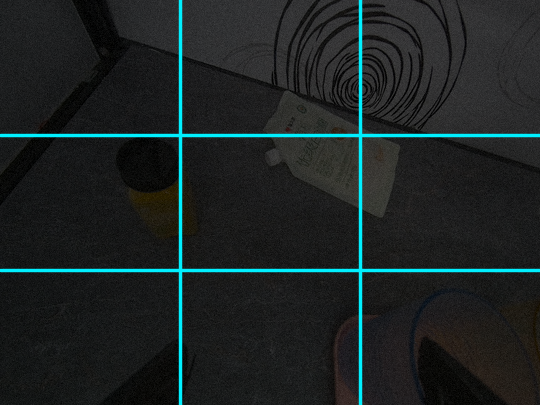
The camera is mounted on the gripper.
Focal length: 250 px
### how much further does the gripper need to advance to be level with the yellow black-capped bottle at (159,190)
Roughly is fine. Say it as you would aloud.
twelve centimetres

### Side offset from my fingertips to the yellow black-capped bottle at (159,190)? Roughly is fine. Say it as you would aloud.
eleven centimetres to the left

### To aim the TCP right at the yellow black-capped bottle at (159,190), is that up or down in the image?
up

